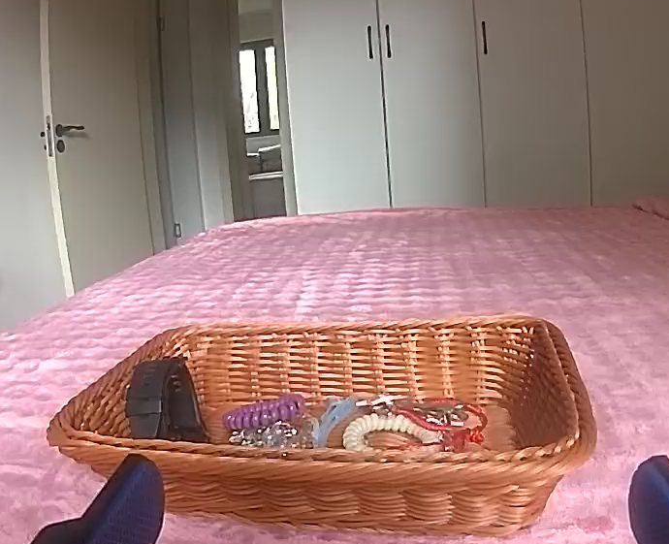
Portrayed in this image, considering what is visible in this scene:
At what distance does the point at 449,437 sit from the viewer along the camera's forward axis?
1.058 ft

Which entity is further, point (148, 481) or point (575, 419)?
point (575, 419)

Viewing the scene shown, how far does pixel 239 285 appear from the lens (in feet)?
2.742

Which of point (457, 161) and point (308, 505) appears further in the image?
point (457, 161)

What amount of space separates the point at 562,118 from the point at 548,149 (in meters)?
0.132

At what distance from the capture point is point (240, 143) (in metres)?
4.348

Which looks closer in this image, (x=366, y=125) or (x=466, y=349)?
(x=466, y=349)

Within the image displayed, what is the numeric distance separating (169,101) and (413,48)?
241.9 cm

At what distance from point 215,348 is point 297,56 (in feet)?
6.290

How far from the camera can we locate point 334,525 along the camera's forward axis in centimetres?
28.7

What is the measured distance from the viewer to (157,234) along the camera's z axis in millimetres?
3229

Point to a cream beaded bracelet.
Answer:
[377,424]

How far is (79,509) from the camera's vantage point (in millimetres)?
315

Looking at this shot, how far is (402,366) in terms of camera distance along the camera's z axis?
0.416m

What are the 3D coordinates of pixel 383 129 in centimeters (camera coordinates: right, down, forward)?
(17.5, -52.9, 217.4)

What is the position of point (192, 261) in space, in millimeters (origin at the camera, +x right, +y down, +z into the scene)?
(-257, -21, 1064)

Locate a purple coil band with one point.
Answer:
(262, 413)

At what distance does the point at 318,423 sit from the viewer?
1.175 feet

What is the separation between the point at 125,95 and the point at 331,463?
9.658ft
